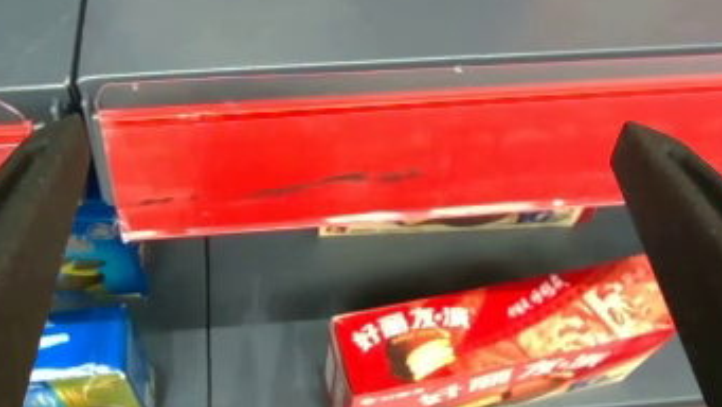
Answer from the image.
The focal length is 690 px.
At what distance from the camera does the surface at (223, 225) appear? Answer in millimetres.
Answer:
203 mm
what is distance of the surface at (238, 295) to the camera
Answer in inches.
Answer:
22.9 in
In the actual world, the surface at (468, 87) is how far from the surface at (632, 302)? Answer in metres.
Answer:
0.342 m
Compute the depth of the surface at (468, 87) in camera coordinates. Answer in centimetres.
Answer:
19.4 cm
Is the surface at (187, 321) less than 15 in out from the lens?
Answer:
No
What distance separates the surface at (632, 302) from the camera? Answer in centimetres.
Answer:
48.5 cm
